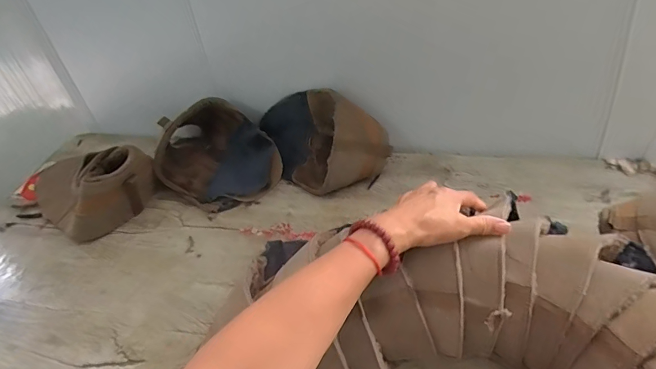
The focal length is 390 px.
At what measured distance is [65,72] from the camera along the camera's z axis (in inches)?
33.33

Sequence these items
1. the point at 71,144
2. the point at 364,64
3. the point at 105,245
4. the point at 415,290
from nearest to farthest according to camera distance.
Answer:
1. the point at 415,290
2. the point at 105,245
3. the point at 364,64
4. the point at 71,144

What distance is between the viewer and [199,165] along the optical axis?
0.78 meters

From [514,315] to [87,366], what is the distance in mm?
525

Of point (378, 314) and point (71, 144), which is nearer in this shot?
point (378, 314)

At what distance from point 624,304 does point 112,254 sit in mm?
696

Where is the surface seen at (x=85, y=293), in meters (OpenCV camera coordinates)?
(-0.361, 0.163, 0.600)

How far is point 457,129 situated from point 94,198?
666 millimetres

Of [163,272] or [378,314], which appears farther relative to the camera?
[163,272]

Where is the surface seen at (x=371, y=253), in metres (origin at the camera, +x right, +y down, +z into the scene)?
(0.041, 0.064, 0.363)

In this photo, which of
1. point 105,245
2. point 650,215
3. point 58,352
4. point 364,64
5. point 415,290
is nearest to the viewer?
point 415,290

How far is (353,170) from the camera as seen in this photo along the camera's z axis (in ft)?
2.21

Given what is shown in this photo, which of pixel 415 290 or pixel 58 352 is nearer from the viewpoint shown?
pixel 415 290

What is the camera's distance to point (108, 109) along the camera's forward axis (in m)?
0.95

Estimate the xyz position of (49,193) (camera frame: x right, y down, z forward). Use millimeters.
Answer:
(-518, 16, 747)

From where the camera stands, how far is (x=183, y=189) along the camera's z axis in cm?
72.5

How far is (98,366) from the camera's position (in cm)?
51.8

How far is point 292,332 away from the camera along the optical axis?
308 millimetres

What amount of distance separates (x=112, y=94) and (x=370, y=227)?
0.82 meters

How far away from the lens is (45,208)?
2.402 ft

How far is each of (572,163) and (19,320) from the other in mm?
942

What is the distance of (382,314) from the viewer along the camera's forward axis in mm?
407

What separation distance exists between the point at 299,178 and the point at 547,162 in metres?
0.47
